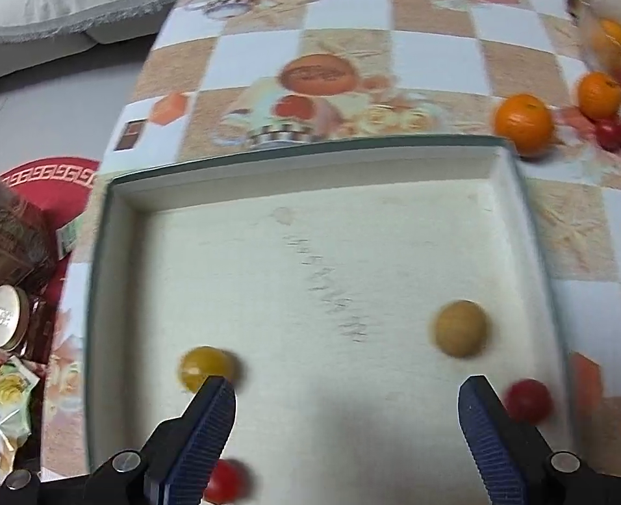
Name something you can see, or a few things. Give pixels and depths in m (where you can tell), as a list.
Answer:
- white tray (128, 197): 0.202 m
- tan longan (460, 329): 0.155 m
- red tomato (529, 400): 0.143 m
- yellow tomato (206, 368)

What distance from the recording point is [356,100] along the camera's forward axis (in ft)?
0.782

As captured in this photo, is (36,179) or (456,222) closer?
(456,222)

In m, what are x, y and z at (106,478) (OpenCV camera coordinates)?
(-0.043, 0.045, 0.065)

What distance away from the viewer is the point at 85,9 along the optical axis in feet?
2.530

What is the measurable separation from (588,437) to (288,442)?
14.9 centimetres

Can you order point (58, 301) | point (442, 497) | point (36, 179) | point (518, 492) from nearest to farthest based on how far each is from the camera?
point (518, 492) → point (442, 497) → point (58, 301) → point (36, 179)

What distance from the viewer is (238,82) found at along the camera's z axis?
0.255 m

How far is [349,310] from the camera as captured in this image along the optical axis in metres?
0.185

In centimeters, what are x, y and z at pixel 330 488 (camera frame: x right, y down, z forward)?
(0.7, 10.3, 15.4)

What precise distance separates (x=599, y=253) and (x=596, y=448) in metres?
0.108

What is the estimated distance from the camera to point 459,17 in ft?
0.873

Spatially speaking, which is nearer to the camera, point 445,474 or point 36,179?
point 445,474

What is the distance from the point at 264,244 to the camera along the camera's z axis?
0.203 meters

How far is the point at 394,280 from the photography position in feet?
0.617

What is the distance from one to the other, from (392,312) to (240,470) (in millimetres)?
102

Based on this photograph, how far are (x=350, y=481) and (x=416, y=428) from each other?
38 mm

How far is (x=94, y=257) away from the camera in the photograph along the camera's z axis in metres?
0.177
